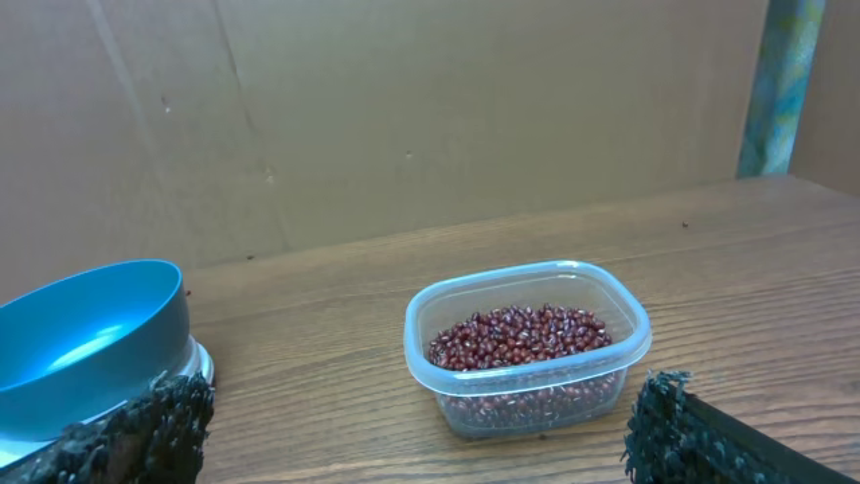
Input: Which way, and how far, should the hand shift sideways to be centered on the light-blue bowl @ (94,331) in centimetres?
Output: 30.8 centimetres to the left
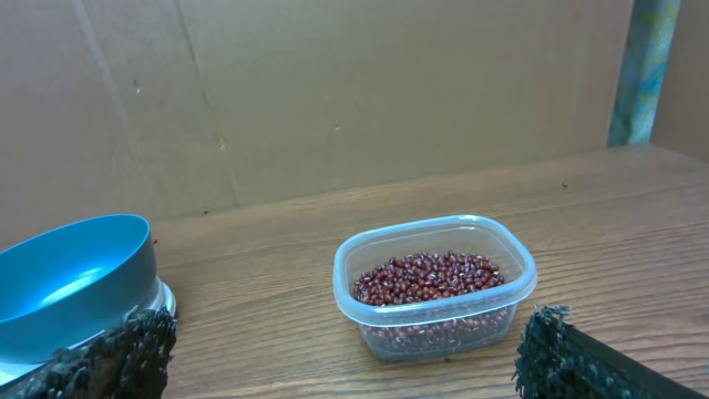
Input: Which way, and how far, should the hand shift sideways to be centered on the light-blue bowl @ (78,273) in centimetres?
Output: 30.8 centimetres to the left
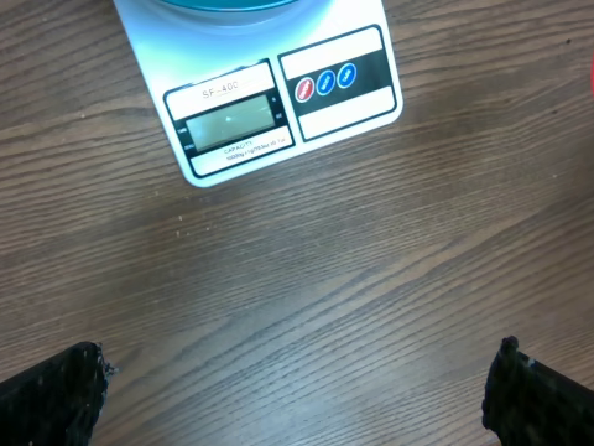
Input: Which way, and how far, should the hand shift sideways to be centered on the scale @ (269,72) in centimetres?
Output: 2.0 centimetres to the left
